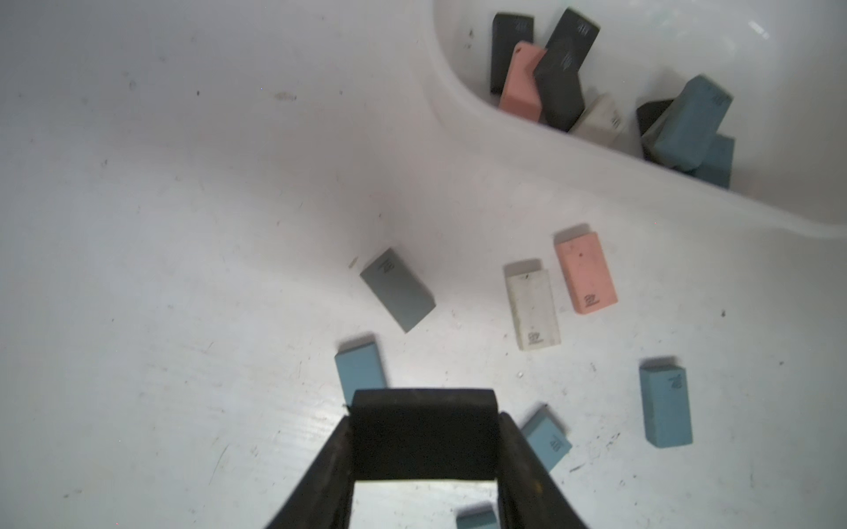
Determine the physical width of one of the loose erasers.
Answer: 1.0 inches
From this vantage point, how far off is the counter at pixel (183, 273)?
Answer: 7.1 inches
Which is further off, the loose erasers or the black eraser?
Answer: The loose erasers
